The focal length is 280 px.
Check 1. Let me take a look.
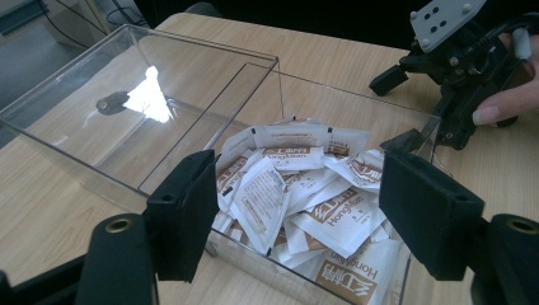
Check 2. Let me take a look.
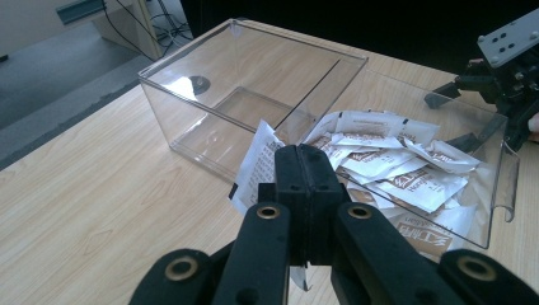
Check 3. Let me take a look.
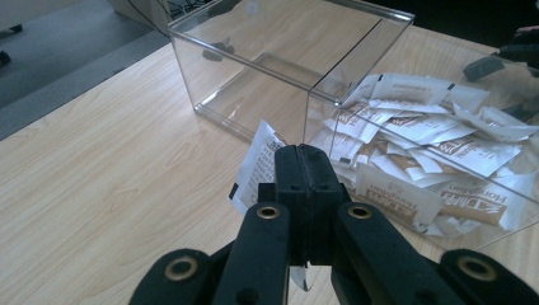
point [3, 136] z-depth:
1134 mm
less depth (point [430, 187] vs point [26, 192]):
point [430, 187]
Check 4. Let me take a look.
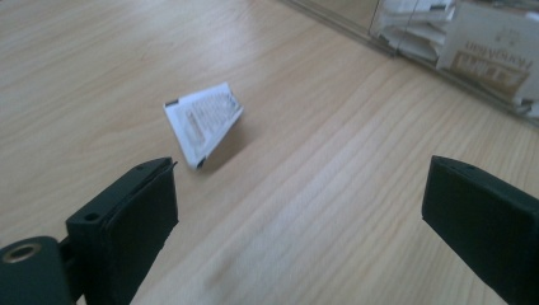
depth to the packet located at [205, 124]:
183 mm
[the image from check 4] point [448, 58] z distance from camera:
198 mm
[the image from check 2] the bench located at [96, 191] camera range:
319 mm
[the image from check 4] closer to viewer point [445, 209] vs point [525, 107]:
point [445, 209]
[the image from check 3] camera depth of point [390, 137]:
231 mm
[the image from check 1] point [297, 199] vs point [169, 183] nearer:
point [169, 183]
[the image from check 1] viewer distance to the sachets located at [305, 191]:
212 mm
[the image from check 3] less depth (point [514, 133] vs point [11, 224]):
point [514, 133]
